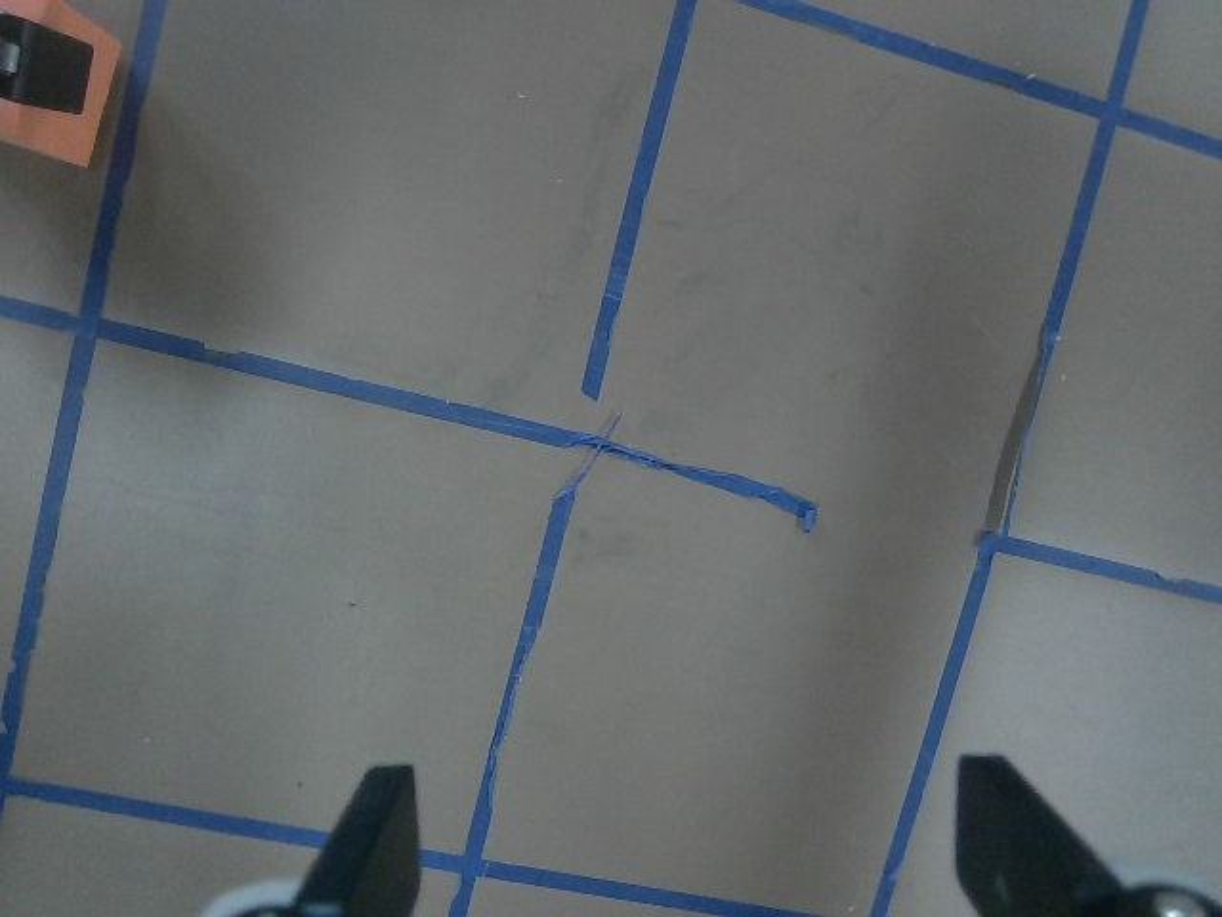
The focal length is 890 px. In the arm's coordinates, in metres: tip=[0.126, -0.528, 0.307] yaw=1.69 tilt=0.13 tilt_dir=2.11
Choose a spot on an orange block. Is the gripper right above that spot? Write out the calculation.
Orange block: at (62, 134)
Going straight down, the gripper lands at: (569, 536)
Error right in the image ≈ -0.219 m
Error up in the image ≈ 0.189 m
Image right, in the arm's axes = (cos(yaw), sin(yaw)) = (cos(1.69), sin(1.69)) = (-0.119, 0.993)
Image up, in the arm's axes = (-sin(yaw), cos(yaw)) = (-0.993, -0.119)
Move = error right × image right + error up × image up = -0.219 × (-0.119, 0.993) + 0.189 × (-0.993, -0.119) = (-0.162, -0.240) m
Target = tip + move = (0.126, -0.528) + (-0.162, -0.240) = (-0.036, -0.768) m
Distance to move = √((-0.162)² + (-0.240)²) = 0.290 m
Lined up (within 0.02 m)? 0.290 ≥ 0.02, so no
